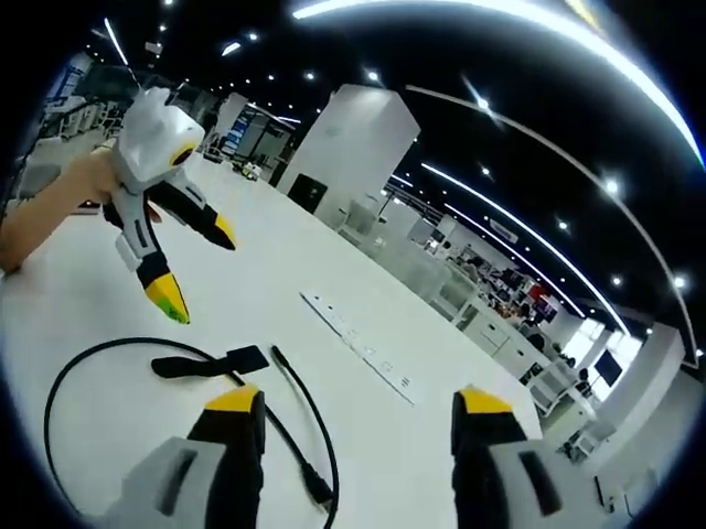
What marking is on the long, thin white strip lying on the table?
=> It has small dark markings spaced along it.
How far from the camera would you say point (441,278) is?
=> 0.984 m
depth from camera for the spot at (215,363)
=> 0.211 m
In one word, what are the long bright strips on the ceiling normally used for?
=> Lighting
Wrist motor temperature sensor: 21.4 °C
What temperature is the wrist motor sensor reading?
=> 21.4 °C
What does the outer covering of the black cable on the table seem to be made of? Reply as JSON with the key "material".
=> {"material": "rubber or plastic"}
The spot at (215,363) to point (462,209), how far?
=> 5.813 m
